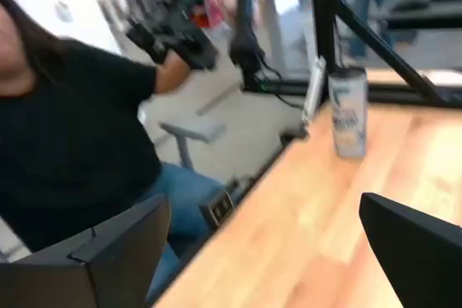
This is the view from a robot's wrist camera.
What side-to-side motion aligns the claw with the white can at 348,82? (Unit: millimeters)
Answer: 150 millimeters to the right to line up with the white can at 348,82.
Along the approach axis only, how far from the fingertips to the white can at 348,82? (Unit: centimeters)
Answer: About 34.0 centimeters along the axis.
